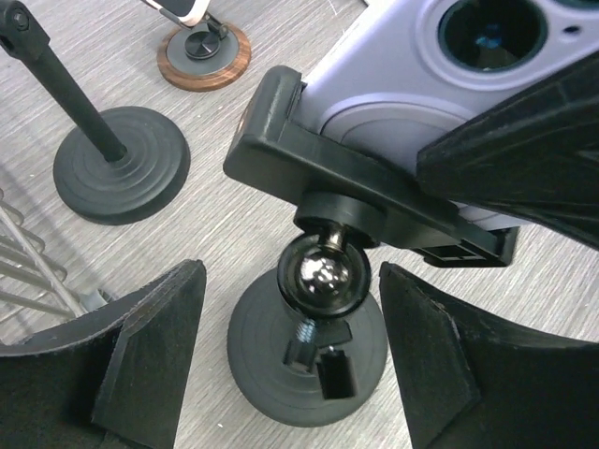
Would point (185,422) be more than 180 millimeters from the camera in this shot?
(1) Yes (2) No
(1) Yes

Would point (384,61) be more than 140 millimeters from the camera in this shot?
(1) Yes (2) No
(2) No

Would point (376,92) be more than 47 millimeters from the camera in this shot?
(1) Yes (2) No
(1) Yes

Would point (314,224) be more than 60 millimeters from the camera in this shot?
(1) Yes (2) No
(1) Yes

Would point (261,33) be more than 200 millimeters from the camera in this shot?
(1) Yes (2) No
(1) Yes

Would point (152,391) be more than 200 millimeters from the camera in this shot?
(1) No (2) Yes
(1) No

